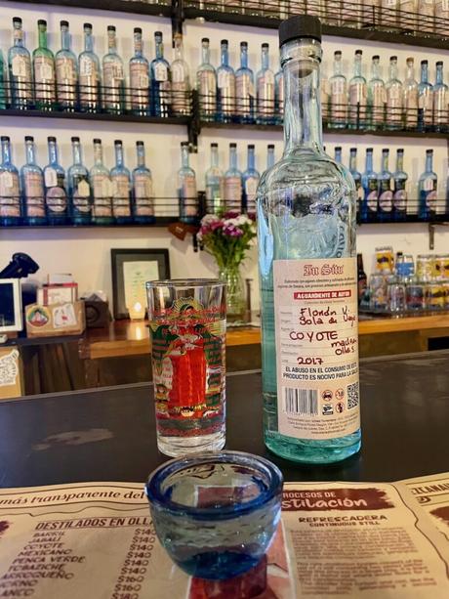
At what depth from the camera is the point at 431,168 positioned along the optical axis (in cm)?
226

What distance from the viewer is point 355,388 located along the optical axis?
0.40 metres

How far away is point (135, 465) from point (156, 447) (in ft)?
0.13

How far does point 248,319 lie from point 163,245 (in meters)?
0.47

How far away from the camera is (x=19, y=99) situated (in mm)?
1644

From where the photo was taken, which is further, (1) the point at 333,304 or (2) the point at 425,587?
(1) the point at 333,304

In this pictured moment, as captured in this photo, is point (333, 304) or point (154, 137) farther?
point (154, 137)

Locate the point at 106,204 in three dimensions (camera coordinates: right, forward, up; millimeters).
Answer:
(-424, 1743, 342)

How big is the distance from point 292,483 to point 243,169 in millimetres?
1811

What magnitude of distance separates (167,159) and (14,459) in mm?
1664

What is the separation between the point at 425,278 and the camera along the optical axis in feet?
6.66

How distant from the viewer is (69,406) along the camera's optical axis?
569 mm

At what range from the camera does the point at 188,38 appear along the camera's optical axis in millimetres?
1913

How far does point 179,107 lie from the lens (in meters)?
1.82

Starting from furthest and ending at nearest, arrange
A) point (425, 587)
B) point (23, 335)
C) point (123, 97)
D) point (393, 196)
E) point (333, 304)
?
point (393, 196), point (123, 97), point (23, 335), point (333, 304), point (425, 587)

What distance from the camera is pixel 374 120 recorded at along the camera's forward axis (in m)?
2.06

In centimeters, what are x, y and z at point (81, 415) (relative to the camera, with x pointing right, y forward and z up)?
(-16, 53, -13)

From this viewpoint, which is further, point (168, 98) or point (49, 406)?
point (168, 98)

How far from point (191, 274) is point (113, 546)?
5.66ft

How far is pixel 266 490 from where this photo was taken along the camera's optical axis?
26cm

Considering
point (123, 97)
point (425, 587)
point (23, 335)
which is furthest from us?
point (123, 97)

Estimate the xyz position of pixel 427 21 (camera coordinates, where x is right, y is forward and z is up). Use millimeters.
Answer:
(868, 2070, 1188)

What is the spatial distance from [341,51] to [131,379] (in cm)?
167
